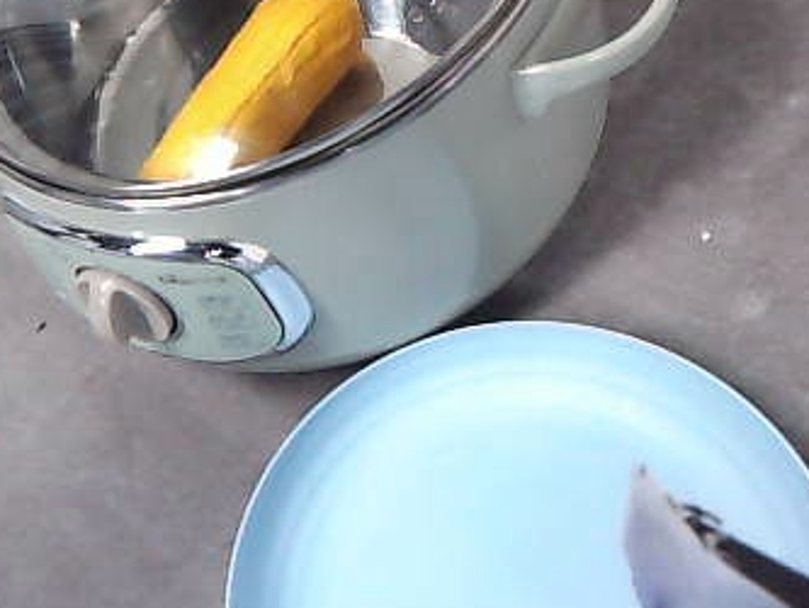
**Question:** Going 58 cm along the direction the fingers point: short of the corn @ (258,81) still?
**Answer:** No

